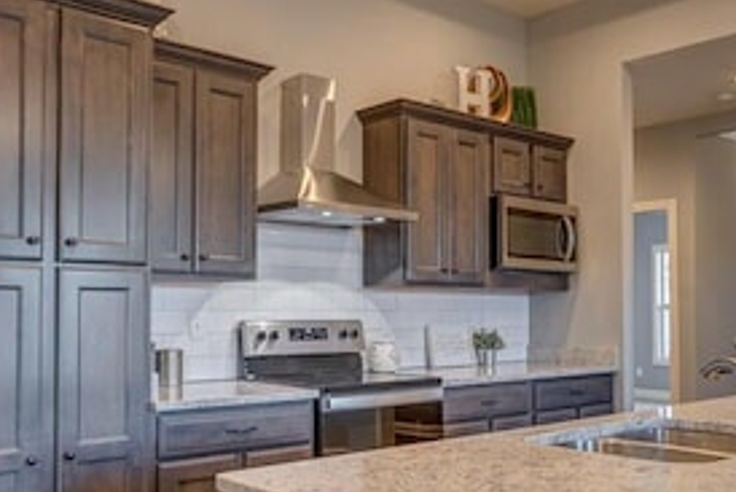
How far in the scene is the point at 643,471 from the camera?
1643mm

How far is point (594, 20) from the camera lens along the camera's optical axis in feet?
17.4

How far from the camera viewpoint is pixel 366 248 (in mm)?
4490

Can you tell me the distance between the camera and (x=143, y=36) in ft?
9.95

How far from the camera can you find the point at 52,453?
2656 millimetres

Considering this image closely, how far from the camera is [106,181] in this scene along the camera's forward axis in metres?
2.88

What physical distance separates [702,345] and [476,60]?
336 cm

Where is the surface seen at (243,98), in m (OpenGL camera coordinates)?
(-0.57, 0.66, -3.63)

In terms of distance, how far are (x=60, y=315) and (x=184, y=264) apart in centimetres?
71

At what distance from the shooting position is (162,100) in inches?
131

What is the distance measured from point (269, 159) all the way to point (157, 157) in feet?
2.89

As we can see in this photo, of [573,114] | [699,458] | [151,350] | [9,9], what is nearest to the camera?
[699,458]

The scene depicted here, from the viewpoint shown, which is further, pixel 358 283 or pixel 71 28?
pixel 358 283

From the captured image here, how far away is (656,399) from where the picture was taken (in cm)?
836

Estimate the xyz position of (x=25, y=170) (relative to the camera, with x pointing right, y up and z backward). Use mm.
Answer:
(-1165, 254, -2674)

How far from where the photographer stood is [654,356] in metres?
8.57

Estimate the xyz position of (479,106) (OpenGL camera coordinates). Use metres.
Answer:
(0.65, 0.83, -4.97)

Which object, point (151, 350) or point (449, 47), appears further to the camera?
point (449, 47)

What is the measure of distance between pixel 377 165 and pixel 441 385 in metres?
1.28

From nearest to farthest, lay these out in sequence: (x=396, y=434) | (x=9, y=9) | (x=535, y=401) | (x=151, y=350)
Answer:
(x=9, y=9)
(x=151, y=350)
(x=396, y=434)
(x=535, y=401)

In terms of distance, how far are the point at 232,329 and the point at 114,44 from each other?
1.49m

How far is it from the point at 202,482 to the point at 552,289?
9.71ft
